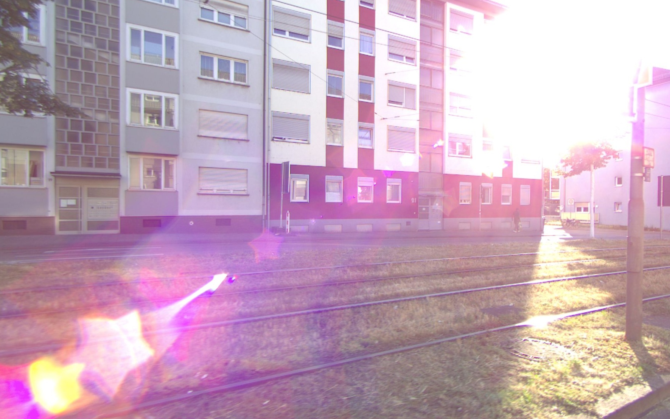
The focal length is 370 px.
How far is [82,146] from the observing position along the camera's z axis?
16.1 meters

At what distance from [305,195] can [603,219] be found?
130 feet

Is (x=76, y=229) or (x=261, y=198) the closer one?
(x=76, y=229)

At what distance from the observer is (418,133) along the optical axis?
2777 centimetres

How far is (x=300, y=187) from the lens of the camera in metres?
21.7

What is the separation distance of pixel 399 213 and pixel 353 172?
4227 millimetres

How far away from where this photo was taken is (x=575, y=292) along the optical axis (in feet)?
19.7

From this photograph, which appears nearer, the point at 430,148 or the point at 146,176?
the point at 146,176

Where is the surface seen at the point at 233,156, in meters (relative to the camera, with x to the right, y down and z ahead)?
(-5.25, -2.66, 19.22)

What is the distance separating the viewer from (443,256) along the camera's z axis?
31.9 feet

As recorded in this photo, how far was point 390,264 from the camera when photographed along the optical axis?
851cm

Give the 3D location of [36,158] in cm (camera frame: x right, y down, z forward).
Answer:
(-1313, -215, 1626)

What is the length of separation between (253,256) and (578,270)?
7396mm

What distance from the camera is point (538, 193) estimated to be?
30.4 m

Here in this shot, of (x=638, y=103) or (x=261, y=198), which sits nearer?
(x=638, y=103)

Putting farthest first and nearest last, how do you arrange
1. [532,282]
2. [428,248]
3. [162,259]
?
[428,248]
[162,259]
[532,282]

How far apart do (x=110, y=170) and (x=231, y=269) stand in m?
11.7

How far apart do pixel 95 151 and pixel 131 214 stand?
302cm

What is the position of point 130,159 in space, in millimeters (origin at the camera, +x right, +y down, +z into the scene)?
(-9908, -2347, 17924)

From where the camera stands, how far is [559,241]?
1483 cm

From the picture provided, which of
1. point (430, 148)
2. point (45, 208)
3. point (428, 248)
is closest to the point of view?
point (428, 248)

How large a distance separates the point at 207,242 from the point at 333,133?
1063 cm

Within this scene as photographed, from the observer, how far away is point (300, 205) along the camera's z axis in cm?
2106
